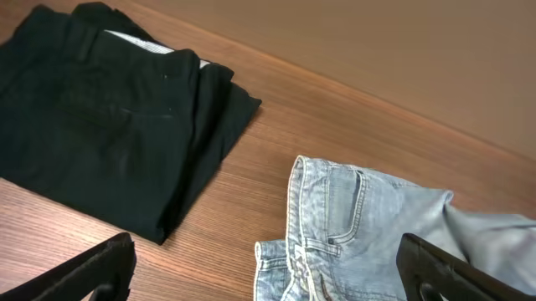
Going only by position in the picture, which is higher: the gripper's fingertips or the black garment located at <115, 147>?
the black garment located at <115, 147>
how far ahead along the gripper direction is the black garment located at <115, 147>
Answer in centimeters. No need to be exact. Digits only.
21
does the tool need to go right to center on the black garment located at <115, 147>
no
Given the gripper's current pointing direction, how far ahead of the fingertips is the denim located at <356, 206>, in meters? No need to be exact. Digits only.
0.22
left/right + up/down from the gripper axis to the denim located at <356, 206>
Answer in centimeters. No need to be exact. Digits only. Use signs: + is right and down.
+12, +15
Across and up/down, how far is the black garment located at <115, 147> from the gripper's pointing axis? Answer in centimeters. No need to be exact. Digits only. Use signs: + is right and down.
-17, +6
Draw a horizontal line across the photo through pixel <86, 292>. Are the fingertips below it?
no
